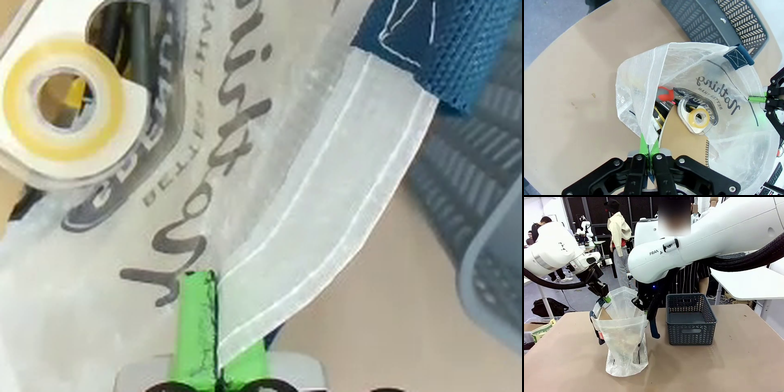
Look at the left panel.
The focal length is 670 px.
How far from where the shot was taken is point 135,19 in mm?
257

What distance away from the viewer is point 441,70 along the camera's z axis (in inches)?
3.67

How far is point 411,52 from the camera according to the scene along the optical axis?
10.0 cm

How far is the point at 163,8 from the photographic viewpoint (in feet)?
0.813

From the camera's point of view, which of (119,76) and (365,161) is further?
(119,76)

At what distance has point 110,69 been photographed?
0.826 feet

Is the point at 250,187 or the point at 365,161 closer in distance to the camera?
the point at 365,161

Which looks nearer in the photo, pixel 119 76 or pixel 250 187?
pixel 250 187

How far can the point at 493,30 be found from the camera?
0.296 feet

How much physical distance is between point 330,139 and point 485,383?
337 millimetres

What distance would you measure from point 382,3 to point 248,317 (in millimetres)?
60

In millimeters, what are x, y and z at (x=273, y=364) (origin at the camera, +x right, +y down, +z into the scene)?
(2, 31, 118)

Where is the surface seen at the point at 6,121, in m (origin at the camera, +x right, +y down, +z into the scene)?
(-0.099, -0.028, 0.246)

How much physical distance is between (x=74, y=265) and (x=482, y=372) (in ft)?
0.904

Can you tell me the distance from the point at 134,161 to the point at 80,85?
4.7 cm

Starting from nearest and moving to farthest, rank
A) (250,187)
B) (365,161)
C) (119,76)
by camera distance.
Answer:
(365,161)
(250,187)
(119,76)

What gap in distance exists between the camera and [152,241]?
19.8 cm

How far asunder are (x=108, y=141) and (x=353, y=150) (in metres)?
0.157

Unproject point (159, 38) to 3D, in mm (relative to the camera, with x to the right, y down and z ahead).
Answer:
(-39, -61, 252)

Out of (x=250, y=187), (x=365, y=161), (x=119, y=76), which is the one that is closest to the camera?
(x=365, y=161)

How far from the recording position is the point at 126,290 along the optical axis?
7.78 inches

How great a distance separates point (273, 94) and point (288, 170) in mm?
26

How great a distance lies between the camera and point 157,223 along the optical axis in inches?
7.88
